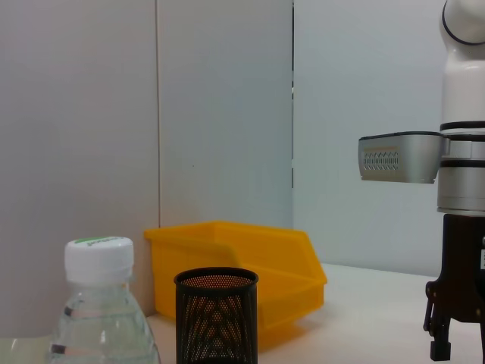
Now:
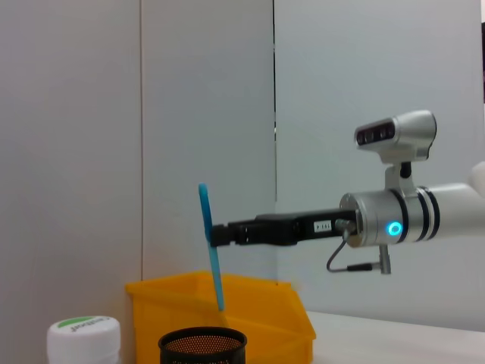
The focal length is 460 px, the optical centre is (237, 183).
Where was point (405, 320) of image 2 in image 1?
[418, 272]
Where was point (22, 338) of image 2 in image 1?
[46, 275]
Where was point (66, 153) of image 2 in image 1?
[84, 99]
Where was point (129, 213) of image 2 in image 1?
[147, 161]
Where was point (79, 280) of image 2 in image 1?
[100, 223]
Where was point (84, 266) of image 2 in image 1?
[104, 210]
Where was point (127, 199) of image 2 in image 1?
[145, 147]
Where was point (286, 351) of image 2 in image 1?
[297, 293]
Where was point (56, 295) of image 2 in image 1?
[78, 236]
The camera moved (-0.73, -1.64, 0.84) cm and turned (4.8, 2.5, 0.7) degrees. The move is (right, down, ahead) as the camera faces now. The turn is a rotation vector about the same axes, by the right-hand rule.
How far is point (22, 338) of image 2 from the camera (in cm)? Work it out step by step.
In image 1: (46, 275)
Lens distortion: small
Without the rotation = (46, 275) rotated by (-4.8, -2.5, -0.7) degrees = (19, 321)
Disparity in y = 321 − 338 = -17 px
Pixels from centre = 321 − 183 = 138 px
Depth = (focal length × move down − pixels from centre × move ahead) ÷ disparity = (460 × (-1.64) − 138 × 0.84) ÷ (-17) = (-754.4 − 115.92) ÷ (-17) = -870.32 ÷ (-17) = 51.2 cm
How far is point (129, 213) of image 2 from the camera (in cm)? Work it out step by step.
In image 1: (147, 161)
Lens distortion: small
Without the rotation = (147, 161) rotated by (-4.8, -2.5, -0.7) degrees = (126, 201)
Disparity in y = 201 − 213 = -12 px
Pixels from centre = 201 − 183 = 18 px
Depth = (focal length × move down − pixels from centre × move ahead) ÷ disparity = (460 × (-1.64) − 18 × 0.84) ÷ (-12) = (-754.4 − 15.12) ÷ (-12) = -769.52 ÷ (-12) = 64.1 cm
